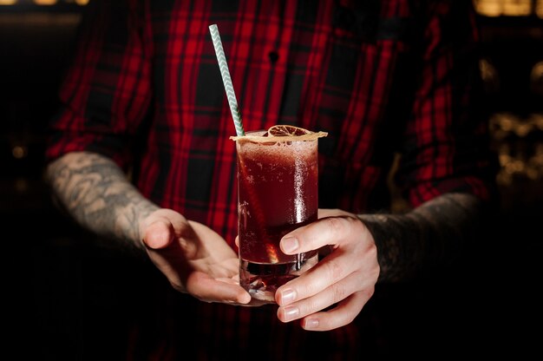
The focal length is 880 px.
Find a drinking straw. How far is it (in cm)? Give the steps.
Pixel: (226, 79)
Opposite edges: (212, 24), (241, 135)
Span in pixels = sqrt((241 - 212)**2 + (135 - 24)**2) = 115 px
Real span ~ 9.0 cm
Depth = focal length * real span / span in pixels = 880 * 9.0 / 115 = 68.9 cm
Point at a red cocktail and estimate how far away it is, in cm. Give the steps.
Pixel: (275, 204)
Opposite edges: (264, 299), (284, 126)
Span in pixels = sqrt((284 - 264)**2 + (299 - 126)**2) = 174 px
Real span ~ 13.6 cm
Depth = focal length * real span / span in pixels = 880 * 13.6 / 174 = 68.8 cm
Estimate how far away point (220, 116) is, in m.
0.913
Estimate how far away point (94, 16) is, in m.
0.977
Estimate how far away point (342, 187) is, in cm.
93.3
